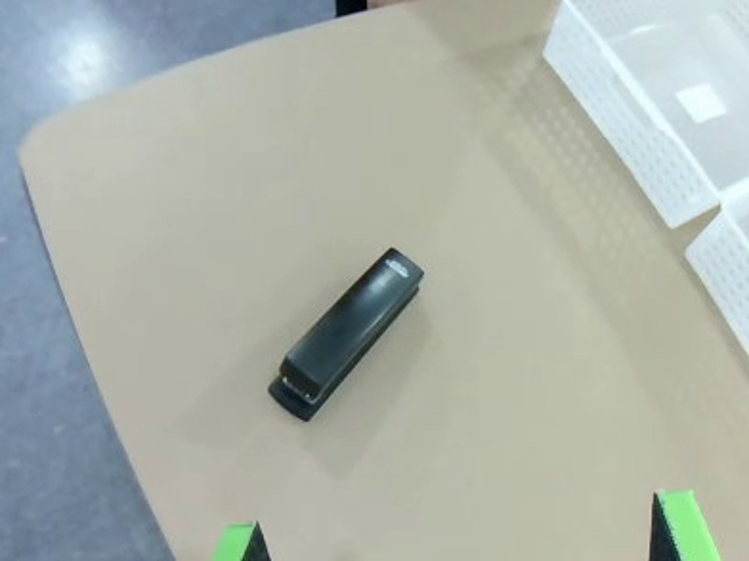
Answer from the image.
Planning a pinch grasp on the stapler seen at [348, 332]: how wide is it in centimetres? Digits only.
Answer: 3.5
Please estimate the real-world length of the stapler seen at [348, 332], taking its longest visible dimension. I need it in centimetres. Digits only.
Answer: 11.9
